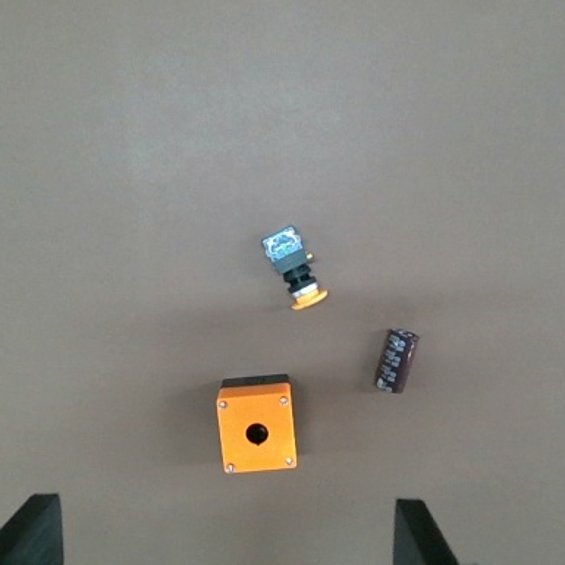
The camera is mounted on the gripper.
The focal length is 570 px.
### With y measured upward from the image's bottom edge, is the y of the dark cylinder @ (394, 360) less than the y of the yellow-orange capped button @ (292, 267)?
Yes

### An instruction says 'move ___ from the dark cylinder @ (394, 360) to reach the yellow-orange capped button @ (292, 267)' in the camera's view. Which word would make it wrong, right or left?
Right

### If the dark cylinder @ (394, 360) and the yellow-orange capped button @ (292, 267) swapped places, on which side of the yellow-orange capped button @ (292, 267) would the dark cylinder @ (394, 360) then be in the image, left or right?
Left

